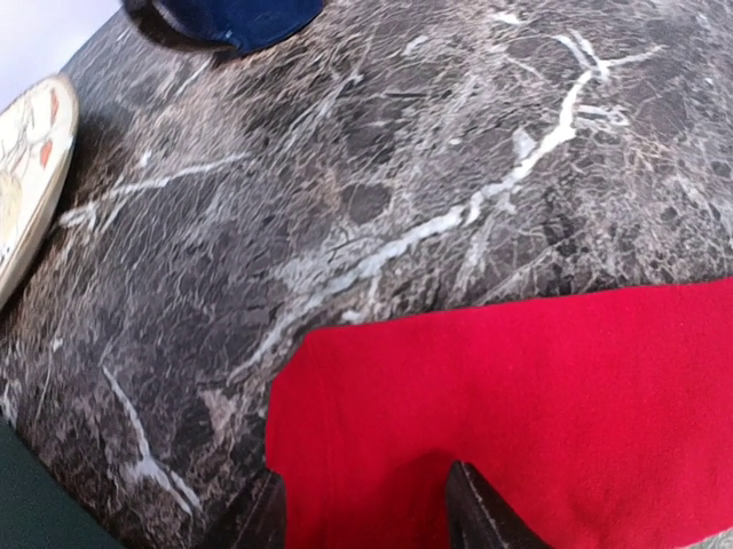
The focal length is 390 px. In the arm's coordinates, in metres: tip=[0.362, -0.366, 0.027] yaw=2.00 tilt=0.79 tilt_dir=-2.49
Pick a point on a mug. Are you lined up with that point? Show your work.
Mug: at (245, 28)
Going straight down, the gripper lands at: (372, 475)
Gap right in the image ≈ -0.050 m
Gap up in the image ≈ 0.179 m
Image right, in the arm's axes = (cos(yaw), sin(yaw)) = (cos(2.00), sin(2.00)) = (-0.416, 0.909)
Image up, in the arm's axes = (-sin(yaw), cos(yaw)) = (-0.909, -0.416)
Move = gap right × image right + gap up × image up = -0.050 × (-0.416, 0.909) + 0.179 × (-0.909, -0.416) = (-0.142, -0.120) m
New position = tip + move = (0.362, -0.366) + (-0.142, -0.120) = (0.220, -0.486) m
Length of the move = √((-0.142)² + (-0.120)²) = 0.186 m
Lined up (within 0.02 m)? 0.186 ≥ 0.02, so no
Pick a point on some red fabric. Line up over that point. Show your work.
Red fabric: at (589, 403)
Going straight down, the gripper lands at: (372, 475)
Gap right in the image ≈ 0.059 m
Gap up in the image ≈ 0.015 m
Image right, in the arm's axes = (cos(yaw), sin(yaw)) = (cos(2.00), sin(2.00)) = (-0.416, 0.909)
Image up, in the arm's axes = (-sin(yaw), cos(yaw)) = (-0.909, -0.416)
Move = gap right × image right + gap up × image up = 0.059 × (-0.416, 0.909) + 0.015 × (-0.909, -0.416) = (-0.038, 0.047) m
New position = tip + move = (0.362, -0.366) + (-0.038, 0.047) = (0.324, -0.319) m
Length of the move = √((-0.038)² + 0.047²) = 0.060 m
Lined up to begin with (within 0.02 m)? 0.060 ≥ 0.02, so no
